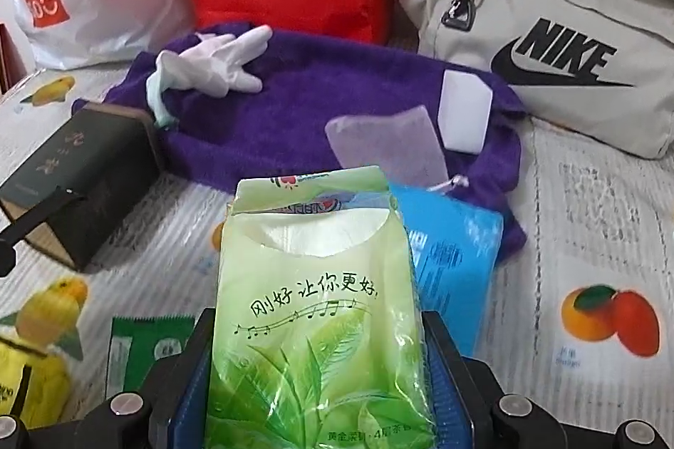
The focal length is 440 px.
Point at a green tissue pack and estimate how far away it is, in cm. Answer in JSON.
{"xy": [318, 375], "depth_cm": 9.3}
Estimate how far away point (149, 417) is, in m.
0.072
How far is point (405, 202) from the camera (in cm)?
24.5
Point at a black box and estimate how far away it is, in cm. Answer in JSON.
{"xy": [104, 156], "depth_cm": 28.7}
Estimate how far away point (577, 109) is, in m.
0.368
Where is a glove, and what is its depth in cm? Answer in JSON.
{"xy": [211, 69], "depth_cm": 40.0}
